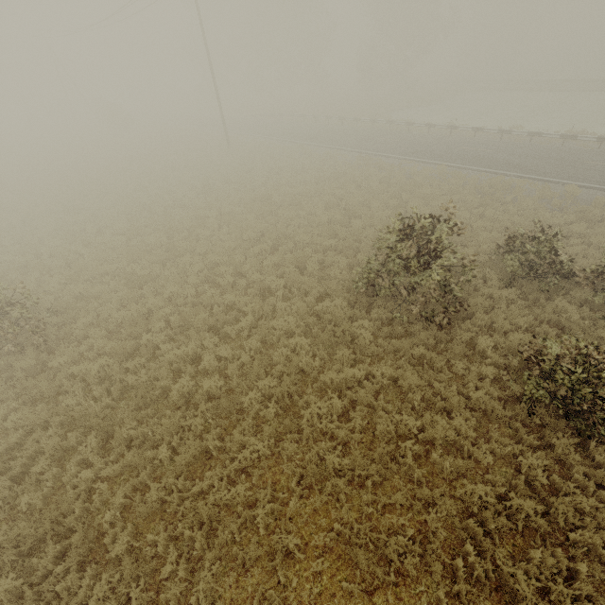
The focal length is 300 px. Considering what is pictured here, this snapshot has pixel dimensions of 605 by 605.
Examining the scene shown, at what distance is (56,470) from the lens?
22.0 feet

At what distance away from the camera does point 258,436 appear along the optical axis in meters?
6.69

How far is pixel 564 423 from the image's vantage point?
6375mm

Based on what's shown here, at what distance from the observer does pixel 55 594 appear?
527 cm

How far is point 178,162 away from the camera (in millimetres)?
26812

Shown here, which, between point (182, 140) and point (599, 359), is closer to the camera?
point (599, 359)

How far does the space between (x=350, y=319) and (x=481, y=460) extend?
194 inches

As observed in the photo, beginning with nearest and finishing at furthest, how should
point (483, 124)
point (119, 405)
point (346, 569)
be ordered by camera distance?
point (346, 569) < point (119, 405) < point (483, 124)

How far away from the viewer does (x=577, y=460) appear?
5.98 meters

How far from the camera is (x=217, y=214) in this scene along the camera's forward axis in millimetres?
16375

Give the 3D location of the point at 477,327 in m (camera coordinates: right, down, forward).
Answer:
(5.30, 0.76, 9.15)

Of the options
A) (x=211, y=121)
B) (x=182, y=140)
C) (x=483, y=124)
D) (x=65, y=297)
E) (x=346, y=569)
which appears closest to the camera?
(x=346, y=569)

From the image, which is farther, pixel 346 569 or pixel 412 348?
pixel 412 348

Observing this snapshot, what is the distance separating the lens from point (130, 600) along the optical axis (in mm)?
5125

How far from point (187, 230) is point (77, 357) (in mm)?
8964

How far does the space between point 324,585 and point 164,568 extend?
2.72m

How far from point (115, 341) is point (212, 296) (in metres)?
3.35

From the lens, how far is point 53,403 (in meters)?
8.36

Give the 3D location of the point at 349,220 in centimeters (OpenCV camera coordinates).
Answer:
(238, -417, 1541)

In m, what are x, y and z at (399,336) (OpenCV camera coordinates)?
(2.95, 1.02, 9.20)

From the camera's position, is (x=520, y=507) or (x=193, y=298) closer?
(x=520, y=507)
